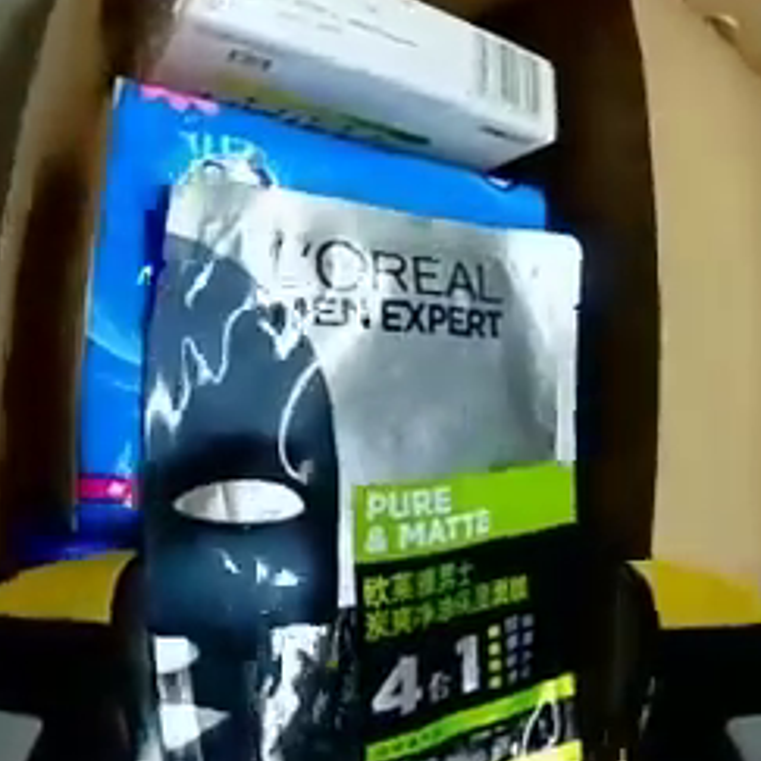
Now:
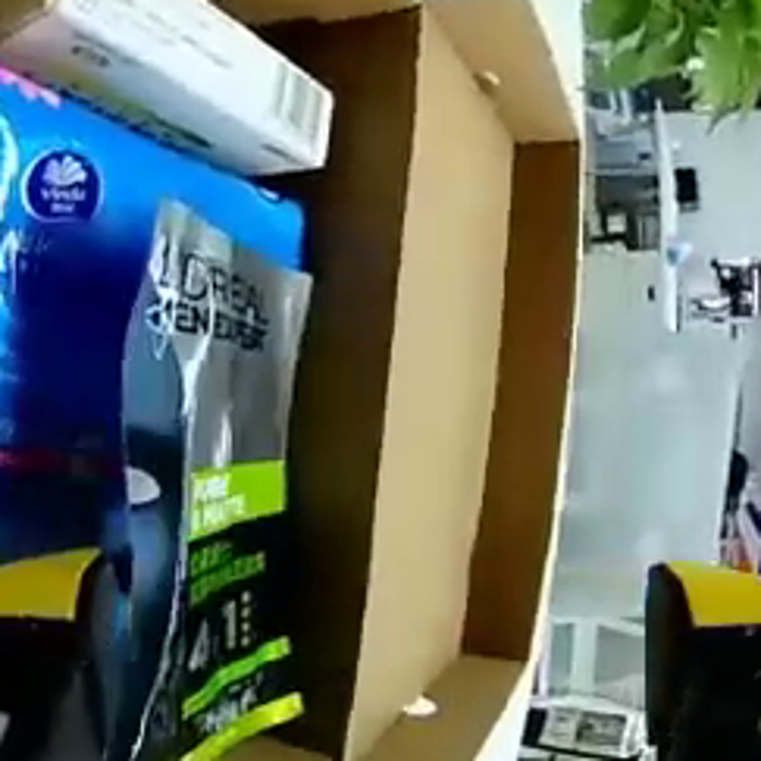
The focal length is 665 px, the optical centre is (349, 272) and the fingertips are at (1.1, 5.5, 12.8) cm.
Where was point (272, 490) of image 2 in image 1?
[550, 502]
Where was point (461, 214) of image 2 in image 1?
[725, 175]
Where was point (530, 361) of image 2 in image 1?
out of view
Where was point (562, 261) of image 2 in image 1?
out of view
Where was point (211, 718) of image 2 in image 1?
out of view
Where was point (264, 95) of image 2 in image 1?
[464, 71]
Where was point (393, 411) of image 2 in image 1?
[668, 402]
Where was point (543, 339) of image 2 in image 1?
out of view
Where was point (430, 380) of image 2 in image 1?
[716, 365]
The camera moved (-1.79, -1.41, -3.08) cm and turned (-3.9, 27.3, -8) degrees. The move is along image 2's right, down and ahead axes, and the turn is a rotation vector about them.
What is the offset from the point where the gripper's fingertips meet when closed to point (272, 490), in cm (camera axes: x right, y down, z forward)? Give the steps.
In image 1: (550, 502)
Lens distortion: too large to triangulate
Depth: about 20.4 cm
Right of the camera: about -2.5 cm
Down from the camera: about 7.0 cm
Offset = (right, down, depth) - fingertips = (-2.5, 7.0, 20.4) - (1.1, 5.5, 12.8) = (-3.6, 1.5, 7.6) cm
Between the fingers? no
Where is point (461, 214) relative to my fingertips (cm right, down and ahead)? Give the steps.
In image 1: (725, 175)
Lens distortion: too large to triangulate
Depth: about 28.9 cm
Right of the camera = (x - centre x) * depth / focal length = (461 - 349) * 28.9 / 665 = 4.9 cm
Down from the camera = (y - centre y) * depth / focal length = (214 - 272) * 28.9 / 665 = -2.5 cm
Offset = (right, down, depth) - fingertips = (4.9, -2.5, 28.9) - (1.1, 5.5, 12.8) = (3.8, -8.0, 16.1) cm
Between the fingers? no
